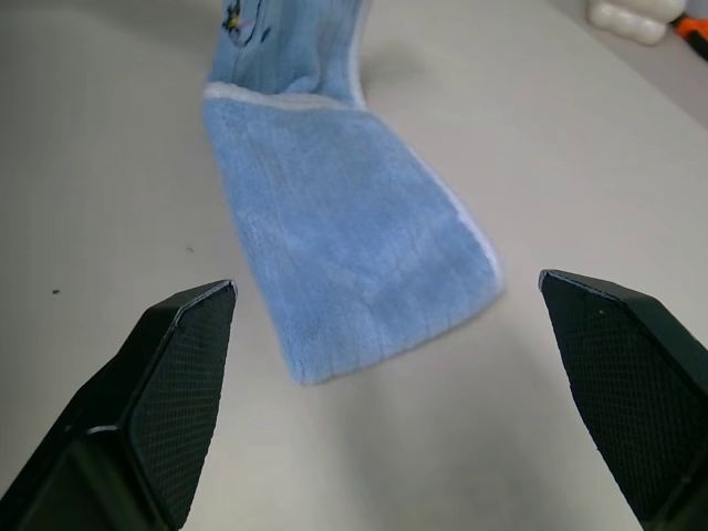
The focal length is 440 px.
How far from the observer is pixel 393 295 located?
21.6 cm

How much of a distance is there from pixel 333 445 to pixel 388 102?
243 millimetres

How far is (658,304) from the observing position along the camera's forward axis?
0.242ft

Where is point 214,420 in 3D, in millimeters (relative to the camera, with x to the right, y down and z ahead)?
(-27, 31, 86)

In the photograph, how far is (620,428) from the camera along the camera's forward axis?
0.073m

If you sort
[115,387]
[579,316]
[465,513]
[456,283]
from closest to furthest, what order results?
[115,387] < [579,316] < [465,513] < [456,283]

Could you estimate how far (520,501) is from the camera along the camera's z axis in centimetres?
15.8

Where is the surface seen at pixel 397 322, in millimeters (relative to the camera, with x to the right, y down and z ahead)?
(23, 28, 208)

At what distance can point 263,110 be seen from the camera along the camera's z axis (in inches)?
10.66

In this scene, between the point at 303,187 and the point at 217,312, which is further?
the point at 303,187

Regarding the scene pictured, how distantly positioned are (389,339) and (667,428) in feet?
0.467

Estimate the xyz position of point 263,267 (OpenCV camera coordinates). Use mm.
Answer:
(-42, 1, 217)

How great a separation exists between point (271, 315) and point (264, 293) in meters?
0.012

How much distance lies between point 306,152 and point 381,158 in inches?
1.74

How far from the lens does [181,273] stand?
0.209m

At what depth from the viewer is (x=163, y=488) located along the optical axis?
0.207 feet

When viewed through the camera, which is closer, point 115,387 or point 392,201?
point 115,387

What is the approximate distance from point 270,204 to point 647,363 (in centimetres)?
19.4

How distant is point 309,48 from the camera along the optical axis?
0.892 ft

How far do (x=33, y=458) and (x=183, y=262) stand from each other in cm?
16.7

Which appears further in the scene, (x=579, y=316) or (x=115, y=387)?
(x=579, y=316)

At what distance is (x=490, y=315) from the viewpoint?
0.223 metres

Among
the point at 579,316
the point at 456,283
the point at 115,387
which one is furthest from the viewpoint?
the point at 456,283
